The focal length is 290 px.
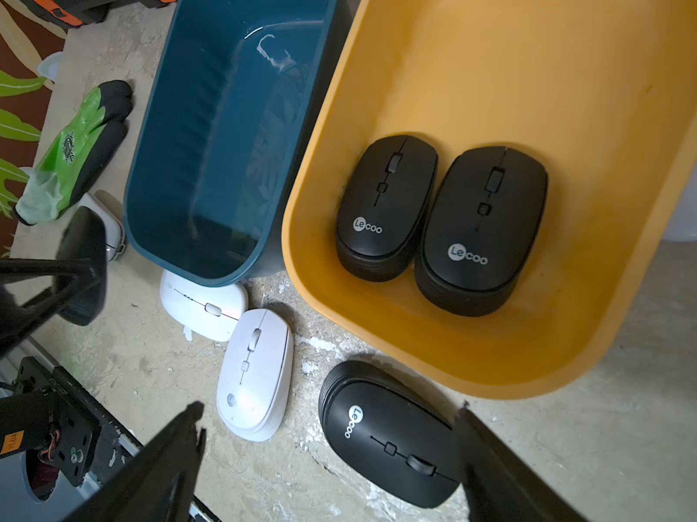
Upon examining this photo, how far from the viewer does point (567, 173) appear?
0.186 meters

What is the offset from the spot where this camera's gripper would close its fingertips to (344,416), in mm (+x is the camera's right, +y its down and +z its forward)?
(5, 45, 100)

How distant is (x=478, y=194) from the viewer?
0.591 ft

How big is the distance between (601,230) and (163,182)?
12.82 inches

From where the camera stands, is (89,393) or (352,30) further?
(89,393)

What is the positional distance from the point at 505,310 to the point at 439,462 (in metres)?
0.094

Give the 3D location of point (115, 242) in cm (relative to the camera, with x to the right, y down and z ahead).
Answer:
(-27.7, -2.0, 32.3)

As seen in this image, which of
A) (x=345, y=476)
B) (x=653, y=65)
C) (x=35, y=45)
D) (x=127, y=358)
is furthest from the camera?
(x=35, y=45)

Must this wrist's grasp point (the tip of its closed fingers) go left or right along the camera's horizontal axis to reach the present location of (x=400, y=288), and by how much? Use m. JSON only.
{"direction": "right", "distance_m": 0.043}

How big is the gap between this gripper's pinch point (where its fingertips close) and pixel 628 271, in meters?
0.122

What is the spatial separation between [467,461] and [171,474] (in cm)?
8.4

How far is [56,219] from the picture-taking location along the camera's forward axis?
0.401 m

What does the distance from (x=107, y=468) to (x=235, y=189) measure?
0.330 meters

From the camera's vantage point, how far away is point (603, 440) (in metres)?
0.174

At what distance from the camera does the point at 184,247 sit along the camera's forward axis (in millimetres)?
263

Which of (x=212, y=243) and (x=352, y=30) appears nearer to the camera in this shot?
(x=352, y=30)

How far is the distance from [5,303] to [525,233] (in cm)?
33.3

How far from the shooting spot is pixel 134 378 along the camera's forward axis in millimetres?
310

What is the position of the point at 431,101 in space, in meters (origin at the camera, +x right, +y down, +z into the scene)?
(0.058, -0.107, 0.217)

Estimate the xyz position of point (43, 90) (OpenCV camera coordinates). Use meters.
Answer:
(-0.548, -0.287, 0.475)

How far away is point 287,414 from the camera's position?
0.794 ft

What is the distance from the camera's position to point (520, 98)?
0.199 m

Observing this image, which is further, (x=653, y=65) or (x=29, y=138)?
(x=29, y=138)

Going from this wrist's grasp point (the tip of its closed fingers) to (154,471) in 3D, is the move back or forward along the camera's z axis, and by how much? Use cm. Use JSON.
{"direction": "back", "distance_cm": 2.6}

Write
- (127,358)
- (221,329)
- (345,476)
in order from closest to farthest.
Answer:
(345,476)
(221,329)
(127,358)

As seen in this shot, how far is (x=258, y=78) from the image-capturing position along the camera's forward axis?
0.281 meters

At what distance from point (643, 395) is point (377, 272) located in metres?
0.151
